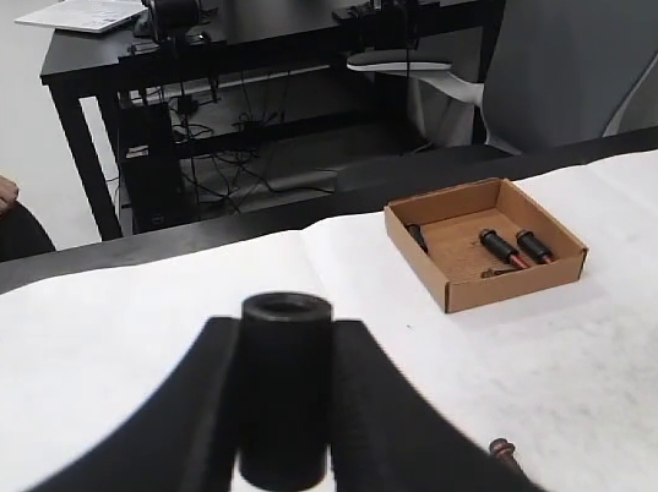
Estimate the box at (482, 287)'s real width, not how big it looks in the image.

It's about 16.7 cm across.

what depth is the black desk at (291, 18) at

Its depth is about 155.0 cm.

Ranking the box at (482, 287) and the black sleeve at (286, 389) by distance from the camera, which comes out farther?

It would be the box.

